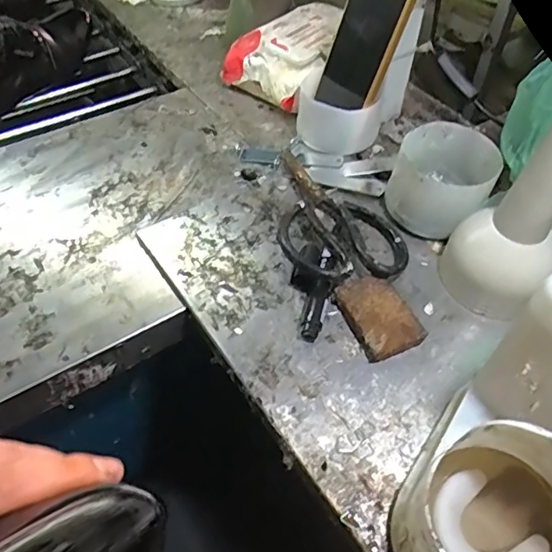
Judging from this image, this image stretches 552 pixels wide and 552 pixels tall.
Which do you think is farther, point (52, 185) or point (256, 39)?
point (256, 39)

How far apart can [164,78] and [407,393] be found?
1.800 ft

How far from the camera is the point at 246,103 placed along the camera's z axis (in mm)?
648

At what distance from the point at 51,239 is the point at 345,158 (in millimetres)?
301

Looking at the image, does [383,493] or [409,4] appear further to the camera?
[409,4]

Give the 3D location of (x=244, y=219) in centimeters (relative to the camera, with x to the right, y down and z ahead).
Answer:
(-3.0, -5.3, 50.9)

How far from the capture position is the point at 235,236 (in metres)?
0.49

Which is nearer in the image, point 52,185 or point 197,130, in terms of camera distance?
point 52,185

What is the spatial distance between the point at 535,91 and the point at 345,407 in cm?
28.7

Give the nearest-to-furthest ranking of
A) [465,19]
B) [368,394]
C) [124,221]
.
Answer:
[368,394], [124,221], [465,19]

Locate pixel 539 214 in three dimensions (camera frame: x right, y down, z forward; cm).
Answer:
(18.9, -4.4, 39.0)

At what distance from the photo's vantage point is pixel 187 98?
0.65 meters

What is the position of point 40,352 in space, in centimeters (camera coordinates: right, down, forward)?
(-18.3, 5.9, 42.2)

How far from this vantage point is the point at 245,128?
0.61 m

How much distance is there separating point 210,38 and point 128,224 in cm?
36.7

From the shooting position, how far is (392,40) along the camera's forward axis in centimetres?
50.8

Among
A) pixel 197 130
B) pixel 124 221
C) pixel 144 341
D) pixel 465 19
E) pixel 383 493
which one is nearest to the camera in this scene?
pixel 383 493

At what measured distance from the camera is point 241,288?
0.46 metres

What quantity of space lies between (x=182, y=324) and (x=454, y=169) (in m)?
0.30

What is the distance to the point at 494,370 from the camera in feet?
1.08

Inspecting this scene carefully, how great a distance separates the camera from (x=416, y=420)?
1.281 feet

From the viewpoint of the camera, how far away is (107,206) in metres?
0.53

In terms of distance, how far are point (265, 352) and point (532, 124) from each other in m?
0.28
